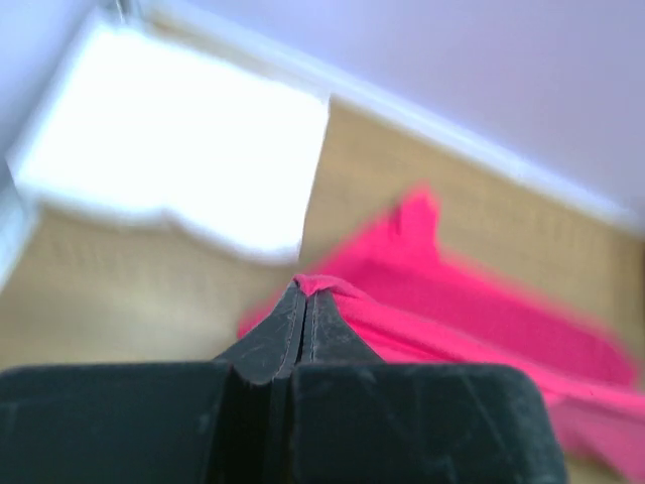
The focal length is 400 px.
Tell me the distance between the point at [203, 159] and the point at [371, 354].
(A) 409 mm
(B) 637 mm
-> (A) 409 mm
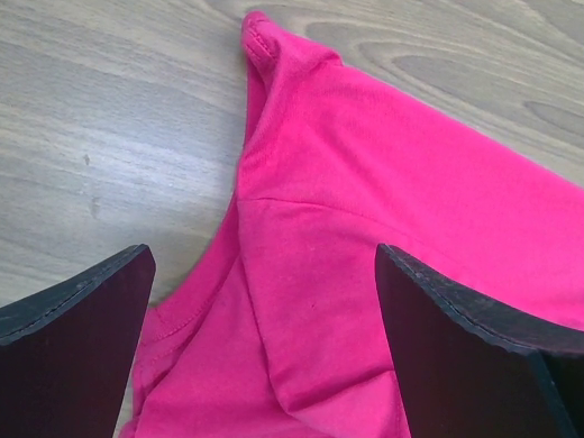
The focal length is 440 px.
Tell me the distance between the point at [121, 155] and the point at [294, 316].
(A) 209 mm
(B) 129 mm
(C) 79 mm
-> (B) 129 mm
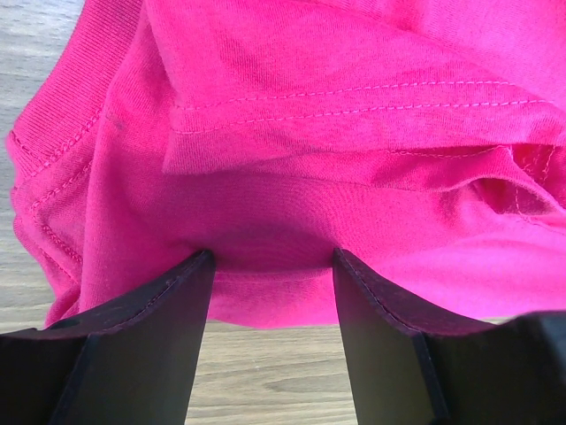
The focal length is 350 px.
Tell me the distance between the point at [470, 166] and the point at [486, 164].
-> 6 mm
